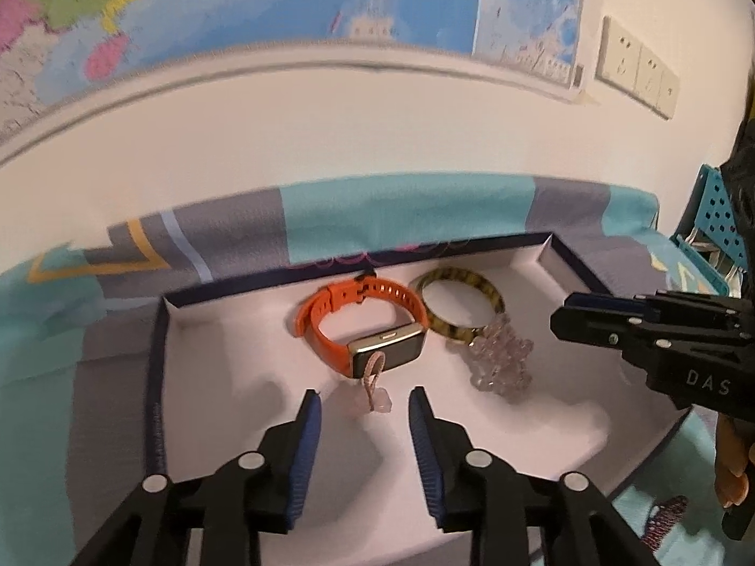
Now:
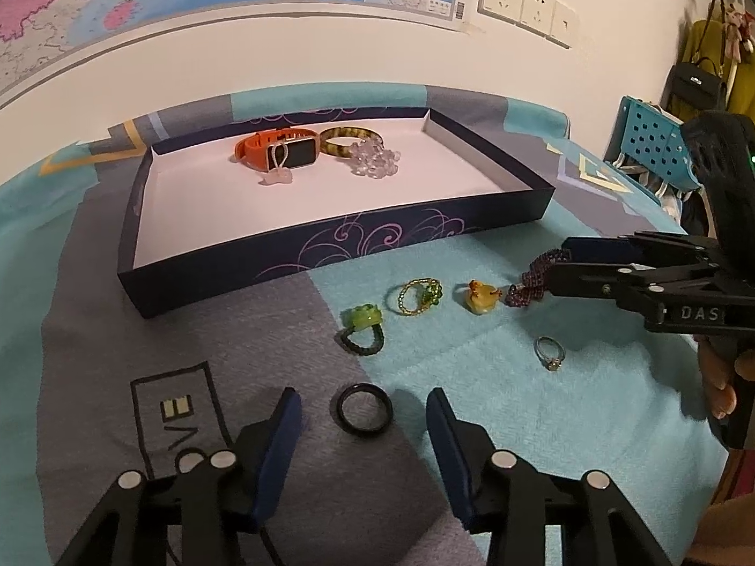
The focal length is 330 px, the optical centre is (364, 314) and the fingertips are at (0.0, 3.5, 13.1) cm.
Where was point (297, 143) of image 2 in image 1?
[398, 344]
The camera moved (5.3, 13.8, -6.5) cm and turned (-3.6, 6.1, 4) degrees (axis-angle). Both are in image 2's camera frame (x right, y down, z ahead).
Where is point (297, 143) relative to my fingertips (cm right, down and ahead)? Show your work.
Match in image 1: (398, 344)
Lens distortion: too large to triangulate
Depth by eye ~ 23.2 cm
Right of the camera ~ -5.3 cm
Down from the camera ~ -13.4 cm
Offset = (right, down, depth) - fingertips = (-5.3, -13.4, 23.2) - (0.0, 3.5, 13.1) = (-5.3, -16.9, 10.1) cm
Would closing now pinch that exact spot? no
